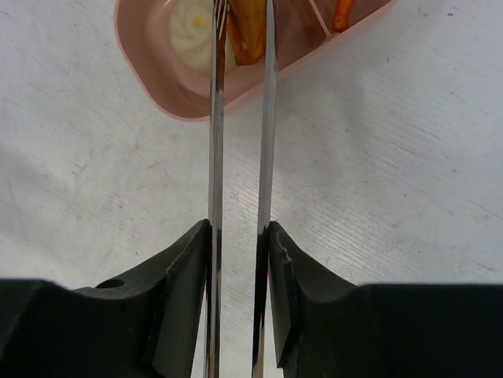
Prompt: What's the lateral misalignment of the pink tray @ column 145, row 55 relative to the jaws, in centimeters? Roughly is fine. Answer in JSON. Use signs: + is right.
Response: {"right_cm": -7}

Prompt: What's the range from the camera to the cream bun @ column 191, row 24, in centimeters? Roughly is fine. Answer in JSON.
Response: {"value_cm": 19}

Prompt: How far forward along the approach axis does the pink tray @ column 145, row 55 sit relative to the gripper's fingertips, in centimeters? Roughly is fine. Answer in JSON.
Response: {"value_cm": 13}

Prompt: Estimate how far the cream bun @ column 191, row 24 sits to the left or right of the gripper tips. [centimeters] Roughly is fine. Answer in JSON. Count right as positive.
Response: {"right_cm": -3}

